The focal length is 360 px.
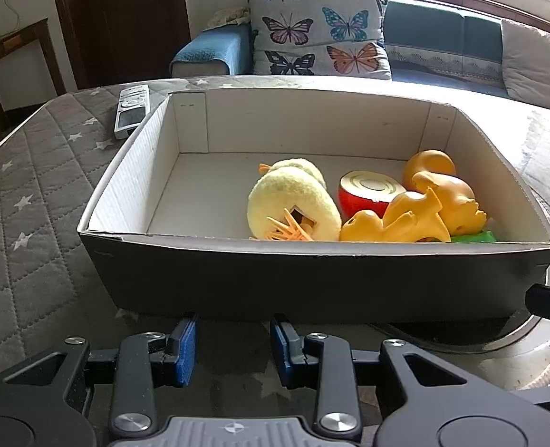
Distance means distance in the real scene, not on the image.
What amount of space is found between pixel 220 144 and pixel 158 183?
3.15 inches

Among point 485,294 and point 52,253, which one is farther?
point 52,253

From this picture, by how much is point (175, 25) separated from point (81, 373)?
216.1 cm

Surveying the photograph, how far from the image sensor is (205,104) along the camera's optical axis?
30.1 cm

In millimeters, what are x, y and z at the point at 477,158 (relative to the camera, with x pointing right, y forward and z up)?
(173, 262, 56)

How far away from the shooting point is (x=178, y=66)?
111.5 cm

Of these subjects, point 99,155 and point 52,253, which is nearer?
point 52,253

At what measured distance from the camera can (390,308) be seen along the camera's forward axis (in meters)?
0.19

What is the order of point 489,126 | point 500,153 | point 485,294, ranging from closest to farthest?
point 485,294, point 500,153, point 489,126

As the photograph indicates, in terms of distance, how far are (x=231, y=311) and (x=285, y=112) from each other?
191mm

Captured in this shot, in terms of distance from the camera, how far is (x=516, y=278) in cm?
17.2

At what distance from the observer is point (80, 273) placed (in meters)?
0.23

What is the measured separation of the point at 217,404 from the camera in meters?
0.17

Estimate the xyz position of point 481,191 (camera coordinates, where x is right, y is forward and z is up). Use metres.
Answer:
(0.170, 0.253, 0.027)

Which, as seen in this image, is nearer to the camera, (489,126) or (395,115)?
(395,115)

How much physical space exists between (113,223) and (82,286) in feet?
0.22

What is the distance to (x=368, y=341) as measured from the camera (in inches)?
7.81

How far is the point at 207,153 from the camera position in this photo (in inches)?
13.21

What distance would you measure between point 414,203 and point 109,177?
189 millimetres

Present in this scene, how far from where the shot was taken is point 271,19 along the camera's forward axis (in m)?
1.38

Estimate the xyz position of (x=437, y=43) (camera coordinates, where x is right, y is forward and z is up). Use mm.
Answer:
(861, 1521, 925)

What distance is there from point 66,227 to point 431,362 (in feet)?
0.97

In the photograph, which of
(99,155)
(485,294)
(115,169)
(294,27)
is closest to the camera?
(485,294)
